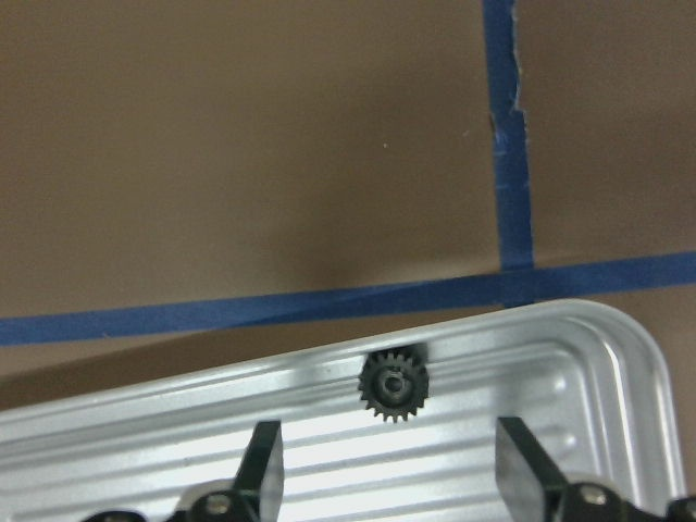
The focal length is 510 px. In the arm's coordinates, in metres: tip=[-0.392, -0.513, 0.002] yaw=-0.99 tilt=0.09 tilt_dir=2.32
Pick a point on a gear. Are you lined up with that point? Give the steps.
Gear: pixel (395, 380)
Going straight down, the gripper lands at: (387, 434)
Error right in the image ≈ 0.003 m
Error up in the image ≈ 0.021 m
Image right, in the arm's axes = (cos(yaw), sin(yaw)) = (cos(-0.99), sin(-0.99)) = (0.549, -0.836)
Image up, in the arm's axes = (-sin(yaw), cos(yaw)) = (0.836, 0.549)
Move = error right × image right + error up × image up = 0.003 × (0.549, -0.836) + 0.021 × (0.836, 0.549) = (0.019, 0.009) m
New position = tip + move = (-0.392, -0.513) + (0.019, 0.009) = (-0.373, -0.504) m
Length of the move = √(0.019² + 0.009²) = 0.021 m
Lined up (within 0.02 m)? 0.021 ≥ 0.02, so no
